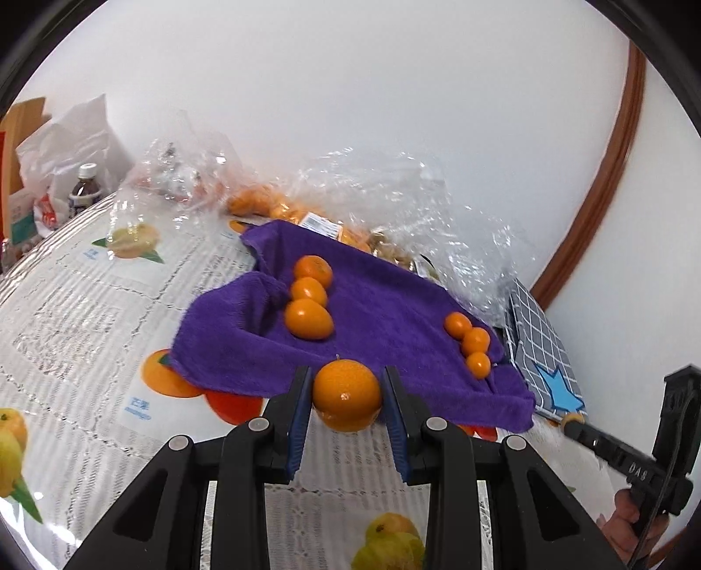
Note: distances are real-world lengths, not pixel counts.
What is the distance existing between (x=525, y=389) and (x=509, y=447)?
10.66 inches

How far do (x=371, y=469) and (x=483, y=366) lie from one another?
0.192m

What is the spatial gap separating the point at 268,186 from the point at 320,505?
425 mm

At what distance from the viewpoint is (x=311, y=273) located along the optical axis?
263mm

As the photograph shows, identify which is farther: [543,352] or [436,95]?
[543,352]

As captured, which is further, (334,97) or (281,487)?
(334,97)

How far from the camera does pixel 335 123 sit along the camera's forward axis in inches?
15.46

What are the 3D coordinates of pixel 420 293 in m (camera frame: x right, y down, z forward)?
(0.108, -0.016, 0.380)

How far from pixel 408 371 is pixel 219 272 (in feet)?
0.687

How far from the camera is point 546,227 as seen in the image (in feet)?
1.806

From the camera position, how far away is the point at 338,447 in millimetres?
163

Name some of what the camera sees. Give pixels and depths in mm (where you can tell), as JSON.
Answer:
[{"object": "tablecloth", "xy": [88, 285]}, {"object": "orange", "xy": [346, 395], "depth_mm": 105}, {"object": "bottle", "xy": [86, 189]}, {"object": "purple towel", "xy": [386, 303], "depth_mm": 339}]

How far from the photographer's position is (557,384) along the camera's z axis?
14.36 inches

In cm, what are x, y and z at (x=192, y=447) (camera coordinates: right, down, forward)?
(-4.7, 4.4, 6.4)

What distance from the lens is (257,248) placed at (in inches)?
9.23

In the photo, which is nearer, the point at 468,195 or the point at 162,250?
the point at 162,250

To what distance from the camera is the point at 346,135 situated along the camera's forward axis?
408 mm

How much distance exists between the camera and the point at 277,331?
0.214 meters
